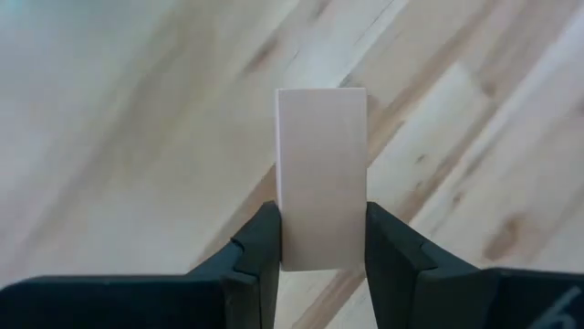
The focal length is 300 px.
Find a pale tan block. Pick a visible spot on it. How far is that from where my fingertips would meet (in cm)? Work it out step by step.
Where the fingertips would meet: at (321, 219), depth ≈ 11.0 cm
Pale tan block: at (321, 164), depth ≈ 9.9 cm
Ahead = object depth - fingertip depth = 9.9 - 11.0 = -1.1 cm
Right of the fingertips ≈ -0.1 cm
Down from the fingertips ≈ -2.0 cm
Straight-line distance = √(ahead² + right² + down²) = √((-1.1)² + (-0.1)² + (-2.0)²) = 2.3 cm
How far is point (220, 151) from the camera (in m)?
0.15
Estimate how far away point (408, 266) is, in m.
0.07
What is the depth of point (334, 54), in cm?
15.5
